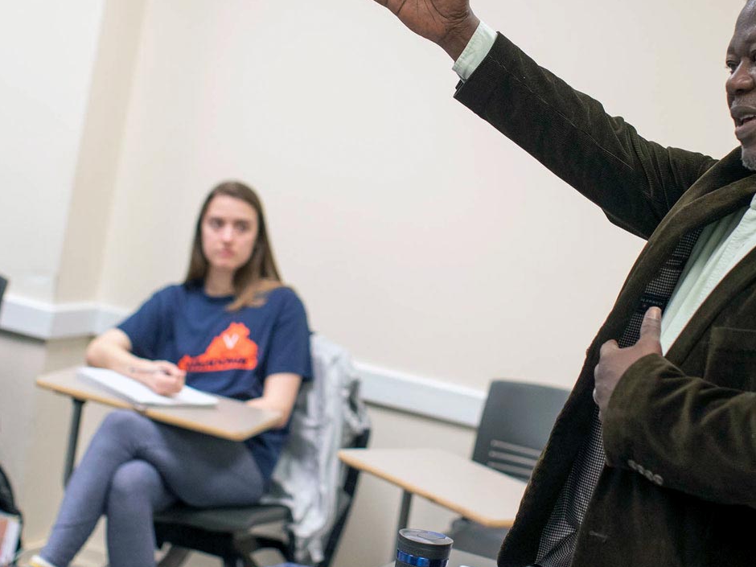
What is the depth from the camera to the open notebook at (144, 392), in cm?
281.6
